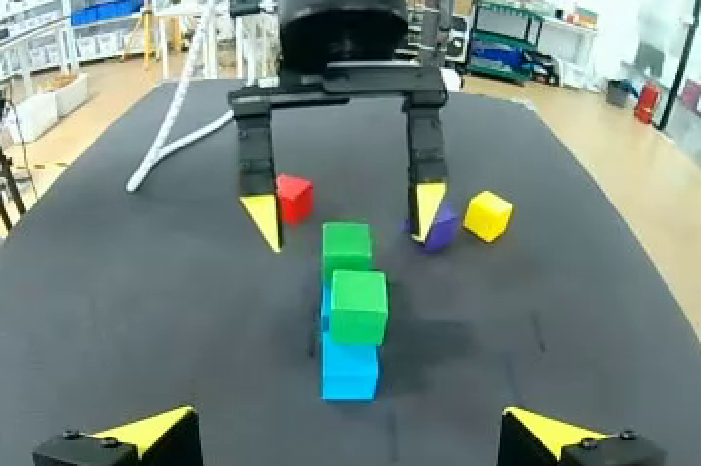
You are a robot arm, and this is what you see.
> The red cube at 294,189 and the blue cube at 349,366: which of them is farther from the lens? Tell me briefly.
The red cube, by depth.
> The green cube at 359,291 and the yellow cube at 491,213: which of them is farther from the lens? Tell me briefly.
The yellow cube, by depth.
> Can the hand, opened 1 cm, get around the green cube at 359,291? Answer yes or no.
no
> Looking at the blue cube at 349,366, how wide is it, in cm? Answer in a sentence.
My estimate is 3 cm.
> How much length does the green cube at 359,291 have, in cm? Tell me briefly.
Maybe 4 cm.
